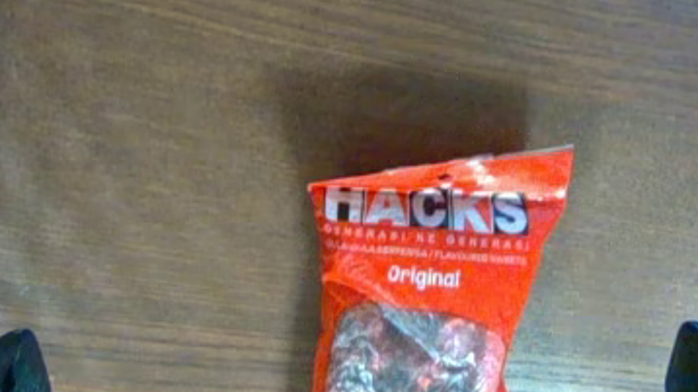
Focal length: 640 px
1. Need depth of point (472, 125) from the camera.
About 29.6 cm.
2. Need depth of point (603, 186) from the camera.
About 30.8 cm.
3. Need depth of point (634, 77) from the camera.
About 29.6 cm.
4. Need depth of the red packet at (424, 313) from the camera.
About 27.9 cm.
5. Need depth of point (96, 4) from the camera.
About 27.3 cm.
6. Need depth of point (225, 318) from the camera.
About 31.1 cm.
